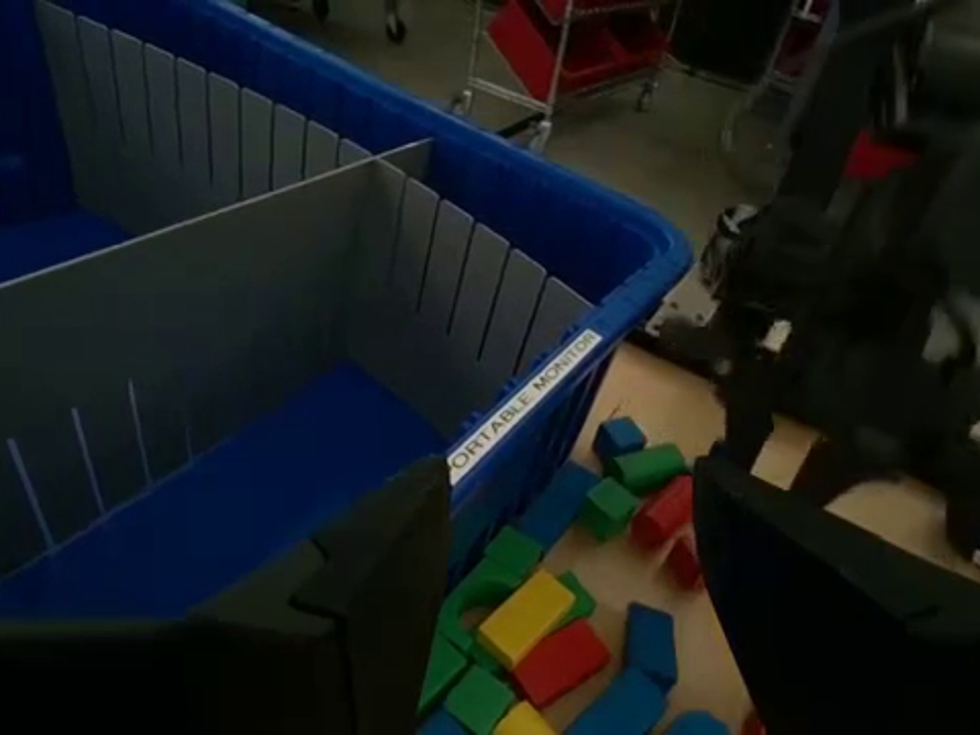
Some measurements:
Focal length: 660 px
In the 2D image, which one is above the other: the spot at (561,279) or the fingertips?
the spot at (561,279)
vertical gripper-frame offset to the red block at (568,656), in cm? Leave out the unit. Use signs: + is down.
24.1
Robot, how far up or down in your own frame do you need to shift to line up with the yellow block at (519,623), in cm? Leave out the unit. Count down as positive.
21.9
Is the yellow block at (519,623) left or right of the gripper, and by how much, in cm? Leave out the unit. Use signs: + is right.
-1.0
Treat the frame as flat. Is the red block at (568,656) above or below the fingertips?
below
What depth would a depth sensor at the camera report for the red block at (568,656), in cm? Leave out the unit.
39.7
